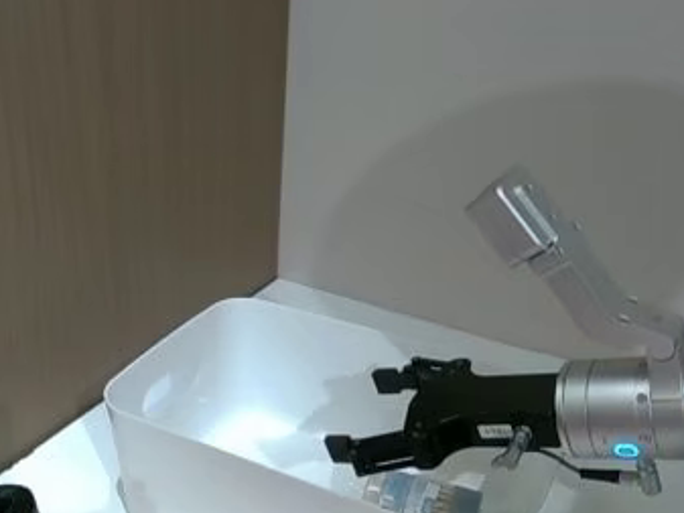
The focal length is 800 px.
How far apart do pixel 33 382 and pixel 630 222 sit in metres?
0.558

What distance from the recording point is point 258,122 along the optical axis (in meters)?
0.864

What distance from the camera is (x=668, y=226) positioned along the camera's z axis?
76.9cm

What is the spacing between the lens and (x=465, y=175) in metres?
0.838

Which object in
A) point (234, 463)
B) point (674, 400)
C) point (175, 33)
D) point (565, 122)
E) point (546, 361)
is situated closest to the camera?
point (674, 400)

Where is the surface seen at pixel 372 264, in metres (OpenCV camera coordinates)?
(0.033, 0.011, 0.922)

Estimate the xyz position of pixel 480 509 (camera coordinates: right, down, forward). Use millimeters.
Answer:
(104, 193, 605)

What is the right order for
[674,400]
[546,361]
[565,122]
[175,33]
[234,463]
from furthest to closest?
1. [546,361]
2. [565,122]
3. [175,33]
4. [234,463]
5. [674,400]

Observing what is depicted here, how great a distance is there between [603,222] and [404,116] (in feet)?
0.722

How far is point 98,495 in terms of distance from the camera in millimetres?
606

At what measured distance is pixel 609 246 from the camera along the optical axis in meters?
0.798

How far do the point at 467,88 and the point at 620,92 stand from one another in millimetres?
137

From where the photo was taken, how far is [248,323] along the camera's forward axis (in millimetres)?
680

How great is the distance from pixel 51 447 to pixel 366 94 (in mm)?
472

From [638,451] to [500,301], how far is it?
43.2 centimetres

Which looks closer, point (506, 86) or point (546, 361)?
point (506, 86)

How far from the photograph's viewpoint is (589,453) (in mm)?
455

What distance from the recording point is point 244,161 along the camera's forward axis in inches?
33.70

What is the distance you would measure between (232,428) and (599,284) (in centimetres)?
37.1

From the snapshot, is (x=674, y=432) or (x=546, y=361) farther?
(x=546, y=361)

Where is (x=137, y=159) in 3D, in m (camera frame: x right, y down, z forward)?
(-0.179, -0.084, 0.691)

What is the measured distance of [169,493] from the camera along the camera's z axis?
0.532 metres

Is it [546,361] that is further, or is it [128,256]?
[546,361]
